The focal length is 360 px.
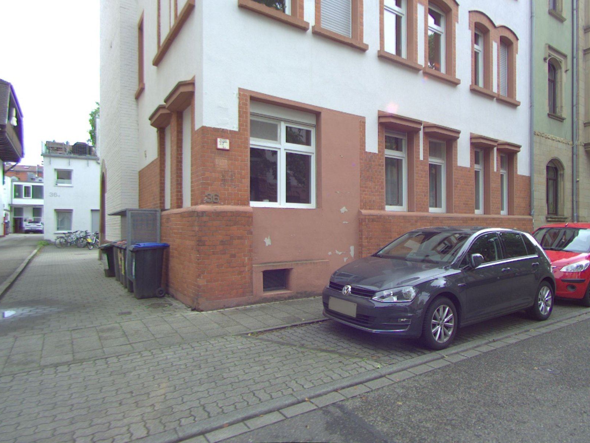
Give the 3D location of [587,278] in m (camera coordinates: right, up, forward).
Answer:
(5.57, -1.04, 6.84)

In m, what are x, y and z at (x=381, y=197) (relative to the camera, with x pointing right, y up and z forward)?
(2.09, 0.55, 8.71)

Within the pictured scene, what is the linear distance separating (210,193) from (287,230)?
1.69 m

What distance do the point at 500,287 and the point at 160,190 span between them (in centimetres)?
741

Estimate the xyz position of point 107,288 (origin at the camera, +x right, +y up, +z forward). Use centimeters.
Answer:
(-409, -140, 797)

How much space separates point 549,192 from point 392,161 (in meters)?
8.77

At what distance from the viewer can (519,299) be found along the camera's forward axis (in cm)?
524

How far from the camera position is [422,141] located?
9448 mm

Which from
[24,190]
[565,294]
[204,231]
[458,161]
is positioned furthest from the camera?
[24,190]

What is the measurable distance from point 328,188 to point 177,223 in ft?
10.2

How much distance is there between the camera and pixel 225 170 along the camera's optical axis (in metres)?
6.40

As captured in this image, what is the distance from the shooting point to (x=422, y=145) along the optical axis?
938 centimetres

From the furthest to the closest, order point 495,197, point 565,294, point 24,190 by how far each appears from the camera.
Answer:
point 24,190
point 495,197
point 565,294

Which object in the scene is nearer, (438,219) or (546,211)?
(438,219)

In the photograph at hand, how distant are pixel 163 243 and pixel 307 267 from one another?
9.78 feet

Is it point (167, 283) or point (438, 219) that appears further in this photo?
point (438, 219)

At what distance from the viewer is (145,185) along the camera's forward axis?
32.5 feet

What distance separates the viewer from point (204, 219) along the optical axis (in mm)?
6112

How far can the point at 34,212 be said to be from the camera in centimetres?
5050

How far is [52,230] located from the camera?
1104 inches

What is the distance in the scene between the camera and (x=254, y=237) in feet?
22.1

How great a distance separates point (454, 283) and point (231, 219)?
12.1 ft

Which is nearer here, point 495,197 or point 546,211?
point 495,197
